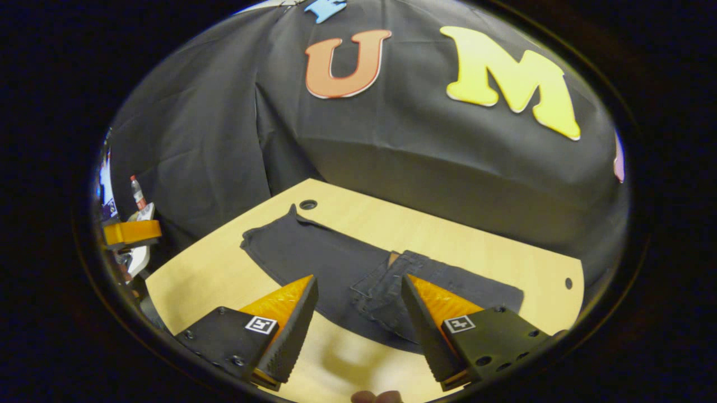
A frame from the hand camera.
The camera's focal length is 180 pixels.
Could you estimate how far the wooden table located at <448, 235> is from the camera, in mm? 414 mm, roughly.
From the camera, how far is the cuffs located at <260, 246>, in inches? I'd say 14.1 in.
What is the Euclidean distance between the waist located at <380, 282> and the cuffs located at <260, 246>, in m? Looks like 0.277 m.
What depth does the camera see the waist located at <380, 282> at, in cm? It's roughly 27.1 cm from the lens.
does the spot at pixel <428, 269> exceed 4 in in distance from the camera Yes.
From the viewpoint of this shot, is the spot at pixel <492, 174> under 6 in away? No.
